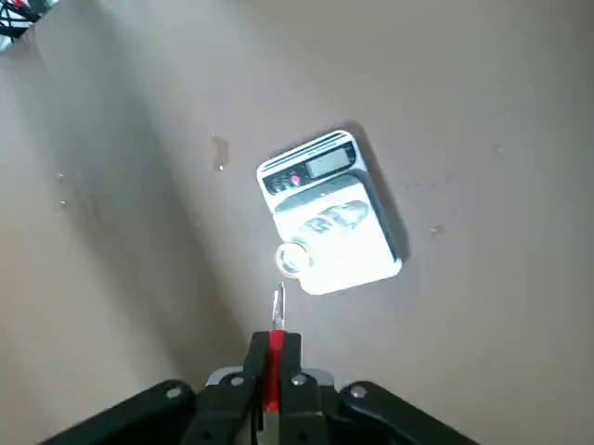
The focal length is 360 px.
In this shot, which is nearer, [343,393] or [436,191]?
[343,393]

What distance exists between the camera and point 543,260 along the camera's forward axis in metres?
0.431

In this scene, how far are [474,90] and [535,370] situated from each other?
36.8 centimetres

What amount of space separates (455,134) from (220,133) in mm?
324

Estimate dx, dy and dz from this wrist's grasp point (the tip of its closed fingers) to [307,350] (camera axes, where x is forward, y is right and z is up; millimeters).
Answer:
(429, 24, -153)

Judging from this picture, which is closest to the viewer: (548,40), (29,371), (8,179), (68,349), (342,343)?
(548,40)

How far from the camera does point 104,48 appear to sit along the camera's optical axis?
56.9 cm

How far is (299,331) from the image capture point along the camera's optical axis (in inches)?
22.84

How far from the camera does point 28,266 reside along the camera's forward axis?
2.588 feet

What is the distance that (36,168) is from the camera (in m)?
0.696

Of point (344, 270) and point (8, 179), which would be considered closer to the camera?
point (344, 270)

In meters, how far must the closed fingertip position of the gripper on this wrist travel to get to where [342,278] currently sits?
0.351

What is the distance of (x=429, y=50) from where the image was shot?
414 millimetres

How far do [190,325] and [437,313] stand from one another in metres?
0.430

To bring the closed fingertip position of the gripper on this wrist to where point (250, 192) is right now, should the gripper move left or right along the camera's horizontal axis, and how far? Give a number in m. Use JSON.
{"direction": "left", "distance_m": 0.064}

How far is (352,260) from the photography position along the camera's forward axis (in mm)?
484

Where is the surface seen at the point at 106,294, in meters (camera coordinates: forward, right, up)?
(0.722, -0.388, -0.142)

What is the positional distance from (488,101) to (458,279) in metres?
0.223

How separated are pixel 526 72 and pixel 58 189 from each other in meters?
0.780

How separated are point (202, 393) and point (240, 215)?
1.535 feet

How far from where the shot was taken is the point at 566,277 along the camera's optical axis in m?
0.427

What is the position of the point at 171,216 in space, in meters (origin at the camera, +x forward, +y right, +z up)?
(0.610, -0.216, 0.013)

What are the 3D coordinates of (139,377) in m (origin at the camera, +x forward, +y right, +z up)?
(0.754, -0.335, -0.326)

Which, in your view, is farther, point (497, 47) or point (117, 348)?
point (117, 348)

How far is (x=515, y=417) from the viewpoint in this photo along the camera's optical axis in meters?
0.494

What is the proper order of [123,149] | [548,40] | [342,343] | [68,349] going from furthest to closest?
1. [68,349]
2. [123,149]
3. [342,343]
4. [548,40]

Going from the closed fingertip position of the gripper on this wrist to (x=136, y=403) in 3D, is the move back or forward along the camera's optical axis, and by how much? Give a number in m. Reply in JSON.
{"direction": "back", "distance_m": 0.058}
